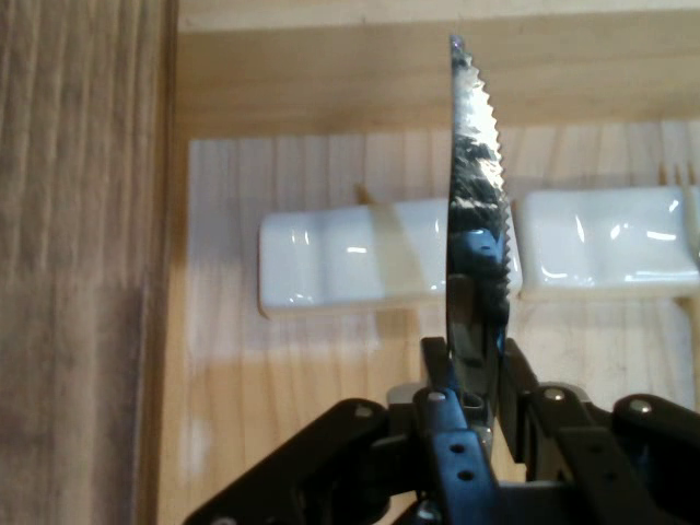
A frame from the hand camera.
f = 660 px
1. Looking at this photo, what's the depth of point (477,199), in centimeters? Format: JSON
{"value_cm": 15.7}
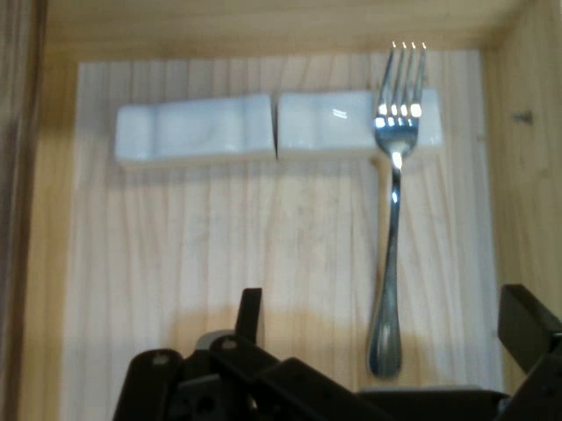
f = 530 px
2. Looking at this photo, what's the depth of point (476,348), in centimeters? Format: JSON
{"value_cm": 32.8}
